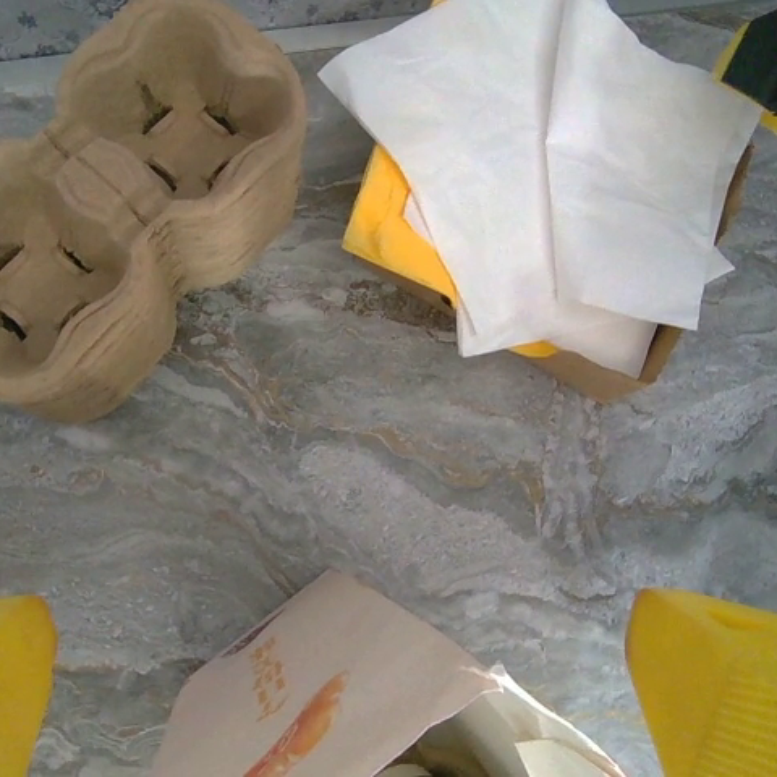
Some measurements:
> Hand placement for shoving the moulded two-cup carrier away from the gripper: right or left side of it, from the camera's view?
right
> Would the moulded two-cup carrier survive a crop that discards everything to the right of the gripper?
yes
